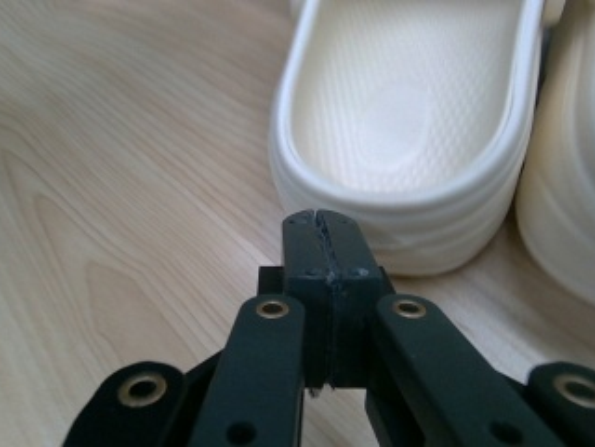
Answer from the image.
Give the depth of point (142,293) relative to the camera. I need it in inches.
6.4 inches
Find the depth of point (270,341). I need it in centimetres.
6.4 centimetres
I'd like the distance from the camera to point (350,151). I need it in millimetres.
138 millimetres
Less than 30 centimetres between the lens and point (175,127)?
Yes
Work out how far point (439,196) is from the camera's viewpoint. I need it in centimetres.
11.7 centimetres
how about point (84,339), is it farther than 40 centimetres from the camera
No
